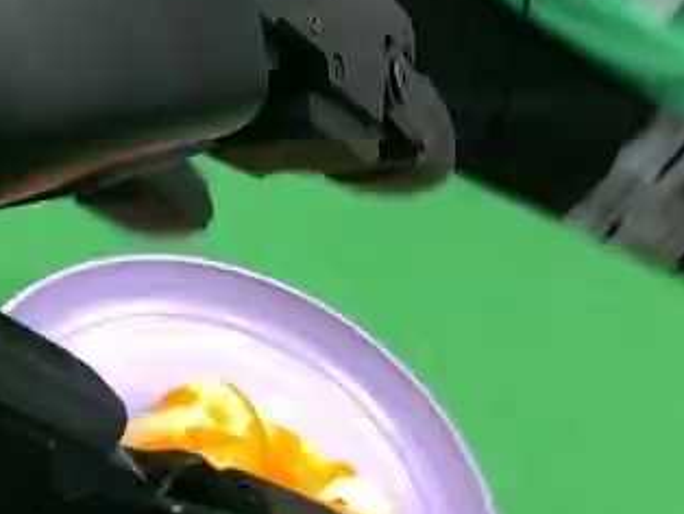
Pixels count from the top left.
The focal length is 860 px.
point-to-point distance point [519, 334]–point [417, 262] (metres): 0.07
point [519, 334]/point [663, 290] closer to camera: point [519, 334]
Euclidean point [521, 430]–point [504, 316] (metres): 0.09
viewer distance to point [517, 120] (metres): 1.04
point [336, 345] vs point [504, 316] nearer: point [336, 345]
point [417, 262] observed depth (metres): 0.49
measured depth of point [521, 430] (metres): 0.42
